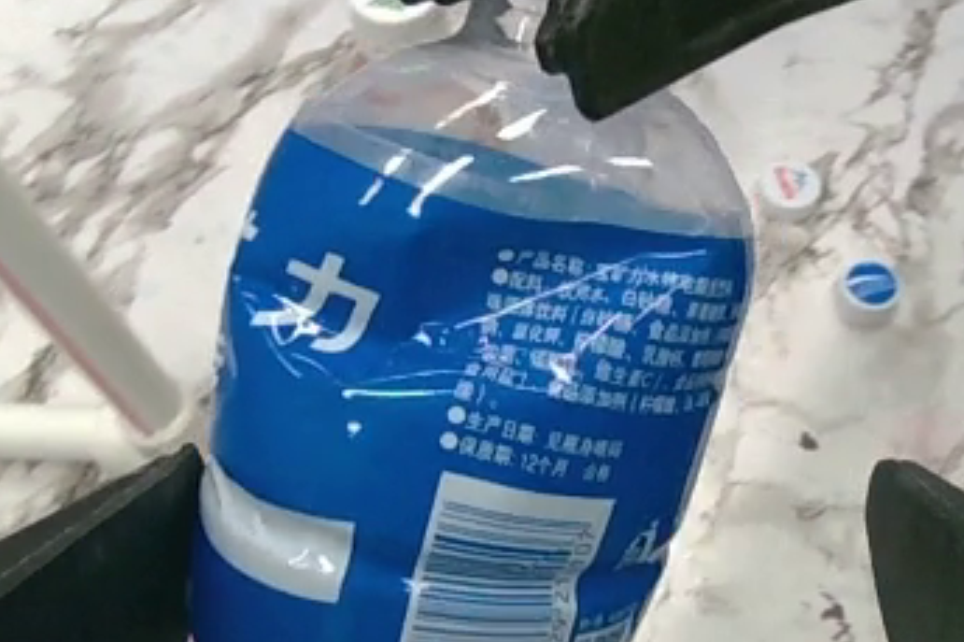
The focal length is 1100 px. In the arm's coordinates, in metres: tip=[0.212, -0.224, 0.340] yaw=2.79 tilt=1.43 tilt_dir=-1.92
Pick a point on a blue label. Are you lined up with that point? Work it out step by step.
Blue label: pixel (472, 393)
Where the gripper would land if it went straight down: (539, 483)
Gap right in the image: about -0.006 m
Gap up in the image: about -0.003 m
Image right, in the arm's axes = (cos(yaw), sin(yaw)) = (cos(2.79), sin(2.79)) = (-0.939, 0.344)
Image up, in the arm's axes = (-sin(yaw), cos(yaw)) = (-0.344, -0.939)
Move = gap right * image right + gap up * image up = -0.006 * (-0.939, 0.344) + (-0.003) * (-0.344, -0.939) = (0.007, 0.001) m
Target = tip + move = (0.212, -0.224) + (0.007, 0.001) = (0.219, -0.223) m
Length of the move = sqrt(0.007^2 + 0.001^2) = 0.007 m
Lined up (within 0.02 m)? 0.007 < 0.02, so yes
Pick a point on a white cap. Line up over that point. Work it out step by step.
White cap: pixel (870, 290)
Where the gripper would land if it went straight down: (539, 483)
Gap right in the image: about 0.142 m
Gap up in the image: about 0.240 m
Image right, in the arm's axes = (cos(yaw), sin(yaw)) = (cos(2.79), sin(2.79)) = (-0.939, 0.344)
Image up, in the arm's axes = (-sin(yaw), cos(yaw)) = (-0.344, -0.939)
Move = gap right * image right + gap up * image up = 0.142 * (-0.939, 0.344) + 0.240 * (-0.344, -0.939) = (-0.216, -0.177) m
Target = tip + move = (0.212, -0.224) + (-0.216, -0.177) = (-0.004, -0.401) m
Length of the move = sqrt((-0.216)^2 + (-0.177)^2) = 0.279 m
Lined up already (within 0.02 m)? 0.279 >= 0.02, so no
